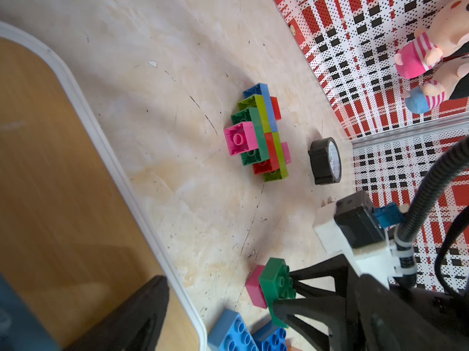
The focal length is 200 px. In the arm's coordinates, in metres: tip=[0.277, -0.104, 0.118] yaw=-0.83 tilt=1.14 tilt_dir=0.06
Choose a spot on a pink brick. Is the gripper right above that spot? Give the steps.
Pink brick: at (254, 290)
Spot straight below the gripper: (150, 268)
Error right in the picture ≈ 0.118 m
Error up in the picture ≈ -0.032 m
Picture right, in the arm's axes = (cos(yaw), sin(yaw)) = (cos(-0.83), sin(-0.83)) = (0.675, -0.738)
Picture up, in the arm's axes = (-sin(yaw), cos(yaw)) = (0.738, 0.675)
Move = error right * picture right + error up * picture up = 0.118 * (0.675, -0.738) + (-0.032) * (0.738, 0.675) = (0.056, -0.109) m
New position = tip + move = (0.277, -0.104) + (0.056, -0.109) = (0.333, -0.213) m
Length of the move = sqrt(0.056^2 + (-0.109)^2) = 0.123 m
Lined up (within 0.02 m)? 0.123 >= 0.02, so no
